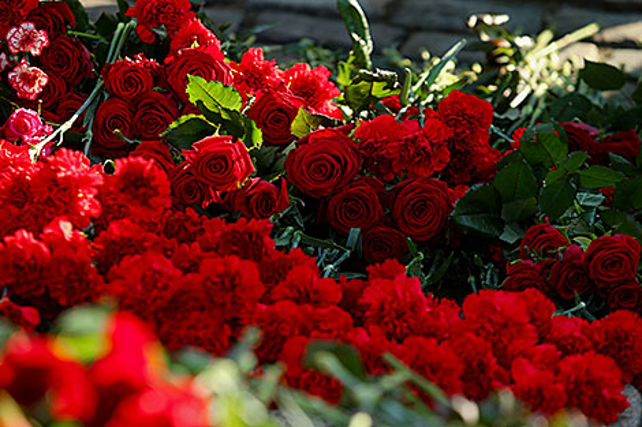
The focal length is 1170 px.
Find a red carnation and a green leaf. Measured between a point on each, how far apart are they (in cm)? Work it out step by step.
Red carnation: at (593, 386), depth ~ 86.8 cm
Green leaf: at (339, 354), depth ~ 77.0 cm
Offset across the image ~ 19.3 cm
Depth offset = 86.8 - 77.0 = 9.8 cm
Distance = sqrt(offset across the image**2 + depth offset**2) = sqrt(19.3**2 + 9.8**2) = 21.6 cm
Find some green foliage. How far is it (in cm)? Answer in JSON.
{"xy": [189, 131], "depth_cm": 113.7}
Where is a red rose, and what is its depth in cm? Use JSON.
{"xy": [323, 163], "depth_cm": 110.7}
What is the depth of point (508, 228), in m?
1.15
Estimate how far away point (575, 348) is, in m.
0.92
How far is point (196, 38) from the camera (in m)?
1.24
